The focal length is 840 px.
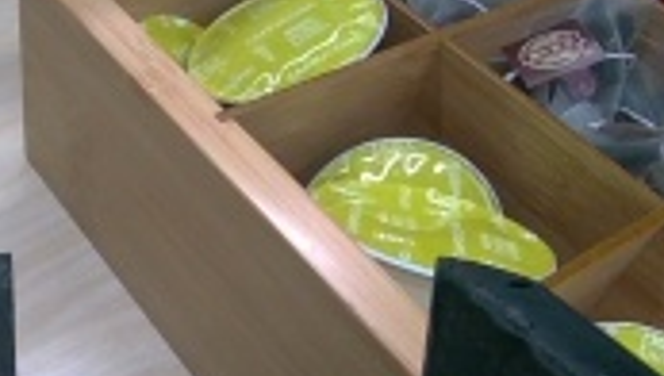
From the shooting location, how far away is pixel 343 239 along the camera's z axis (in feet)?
0.551

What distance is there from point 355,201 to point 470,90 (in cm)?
4.8

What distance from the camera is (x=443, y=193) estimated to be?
214 millimetres

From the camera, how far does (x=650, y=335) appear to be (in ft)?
0.632

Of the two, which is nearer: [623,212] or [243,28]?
[623,212]

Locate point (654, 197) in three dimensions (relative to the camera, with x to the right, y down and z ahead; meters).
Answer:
(0.068, 0.003, 0.200)

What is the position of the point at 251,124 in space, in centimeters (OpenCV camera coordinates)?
(-1.9, -1.4, 19.5)

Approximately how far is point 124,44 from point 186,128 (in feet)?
0.105

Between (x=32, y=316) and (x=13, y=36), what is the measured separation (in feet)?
0.437

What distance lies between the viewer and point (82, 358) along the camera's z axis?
0.218 meters

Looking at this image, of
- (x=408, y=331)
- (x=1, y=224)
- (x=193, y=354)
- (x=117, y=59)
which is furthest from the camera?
(x=1, y=224)

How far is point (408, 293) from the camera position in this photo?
16.6cm

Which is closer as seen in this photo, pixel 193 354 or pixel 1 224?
pixel 193 354

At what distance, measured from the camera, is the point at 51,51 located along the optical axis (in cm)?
22.2

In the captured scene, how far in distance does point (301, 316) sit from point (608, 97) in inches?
4.75

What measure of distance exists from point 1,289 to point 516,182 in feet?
0.509

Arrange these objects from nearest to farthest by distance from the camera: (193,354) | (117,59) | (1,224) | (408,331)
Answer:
(408,331), (117,59), (193,354), (1,224)

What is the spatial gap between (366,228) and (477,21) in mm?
82

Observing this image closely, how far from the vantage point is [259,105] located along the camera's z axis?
0.194m

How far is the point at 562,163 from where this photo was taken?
0.212 metres

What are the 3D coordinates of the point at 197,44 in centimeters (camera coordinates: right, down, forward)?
(-3.9, -4.0, 23.8)

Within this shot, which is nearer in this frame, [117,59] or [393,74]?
[117,59]

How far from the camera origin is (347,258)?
0.542 ft
